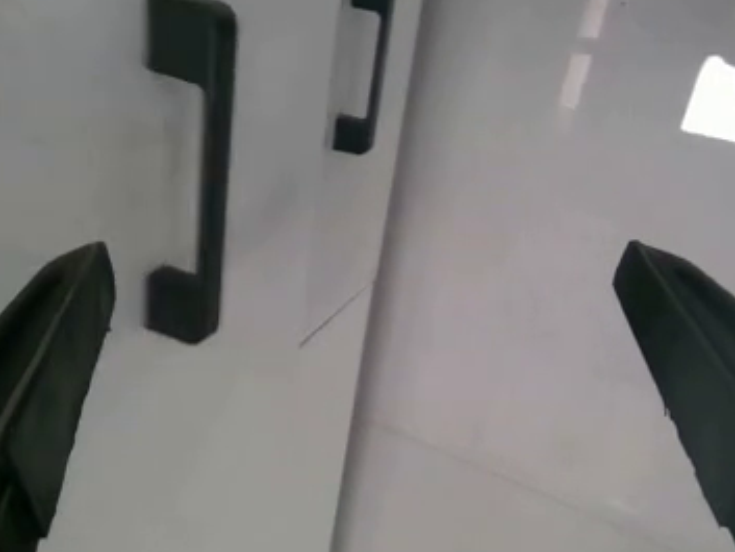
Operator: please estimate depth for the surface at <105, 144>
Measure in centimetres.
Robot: Looks like 24.1 centimetres.
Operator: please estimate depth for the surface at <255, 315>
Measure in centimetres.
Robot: 37.8 centimetres.
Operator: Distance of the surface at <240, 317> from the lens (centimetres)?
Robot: Roughly 36.0 centimetres from the viewpoint.
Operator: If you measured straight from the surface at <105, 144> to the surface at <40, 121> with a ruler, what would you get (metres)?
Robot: Roughly 0.029 metres.
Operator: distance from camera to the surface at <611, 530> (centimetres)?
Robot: Estimated at 69.7 centimetres.
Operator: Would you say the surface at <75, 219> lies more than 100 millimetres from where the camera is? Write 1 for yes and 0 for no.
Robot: 1
